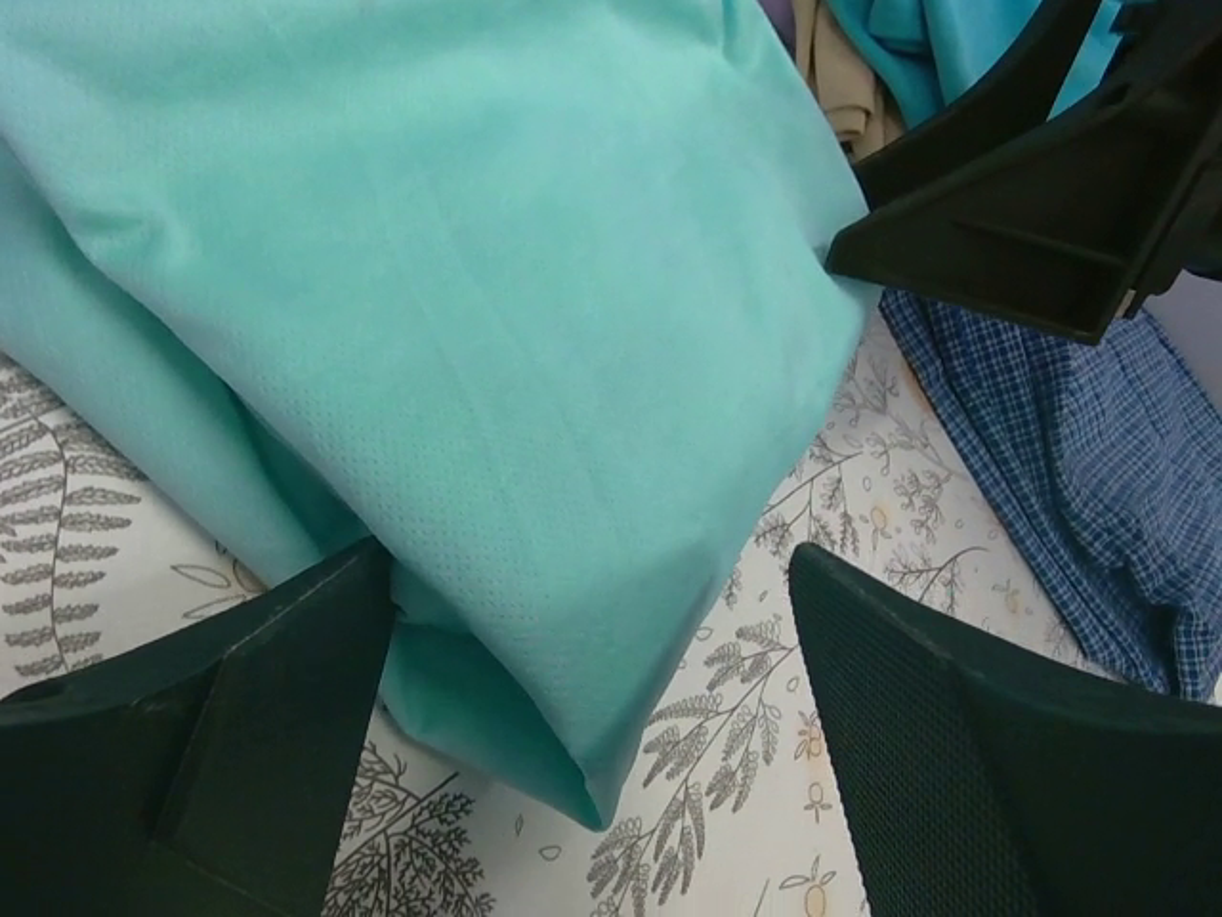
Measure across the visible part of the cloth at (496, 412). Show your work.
Physical size: about 17.1 cm
Opposite edges: (81, 412), (823, 412)
Size in pixels = 823 - 81 = 742 px
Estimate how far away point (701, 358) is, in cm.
18.1
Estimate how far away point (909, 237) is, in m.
0.219
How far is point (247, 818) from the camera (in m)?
0.087
